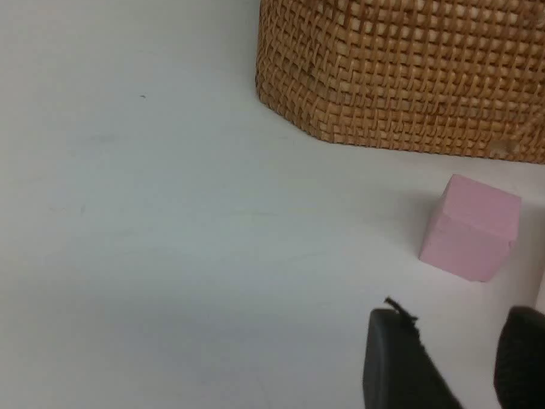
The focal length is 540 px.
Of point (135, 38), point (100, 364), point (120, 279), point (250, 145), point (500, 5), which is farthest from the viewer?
point (135, 38)

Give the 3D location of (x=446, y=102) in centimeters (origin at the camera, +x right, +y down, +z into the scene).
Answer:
(10.0, -5.9, 32.0)

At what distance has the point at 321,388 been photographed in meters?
0.220

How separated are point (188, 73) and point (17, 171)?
0.455 feet

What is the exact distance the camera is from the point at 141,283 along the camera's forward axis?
241 mm

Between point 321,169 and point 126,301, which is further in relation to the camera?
point 321,169

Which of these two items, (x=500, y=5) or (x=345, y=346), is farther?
(x=500, y=5)

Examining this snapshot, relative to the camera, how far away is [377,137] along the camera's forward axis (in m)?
0.337

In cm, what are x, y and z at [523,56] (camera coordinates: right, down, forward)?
(13.4, -7.9, 30.1)

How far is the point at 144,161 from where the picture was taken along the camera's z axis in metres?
0.299

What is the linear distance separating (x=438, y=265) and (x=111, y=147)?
18.6cm

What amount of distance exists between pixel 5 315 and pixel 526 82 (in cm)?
29.0

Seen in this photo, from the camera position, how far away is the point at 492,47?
29.7 centimetres

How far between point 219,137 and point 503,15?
164mm

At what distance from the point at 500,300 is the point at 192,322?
0.494ft

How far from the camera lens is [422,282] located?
27.1 centimetres

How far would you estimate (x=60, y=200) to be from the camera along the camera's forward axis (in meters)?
0.268

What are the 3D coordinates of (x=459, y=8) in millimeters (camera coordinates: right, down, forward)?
(94, -99, 282)

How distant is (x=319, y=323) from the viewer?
0.796 ft

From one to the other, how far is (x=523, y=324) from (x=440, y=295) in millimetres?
161

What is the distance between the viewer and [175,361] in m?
0.217

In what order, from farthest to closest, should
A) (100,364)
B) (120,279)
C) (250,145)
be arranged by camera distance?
(250,145)
(120,279)
(100,364)
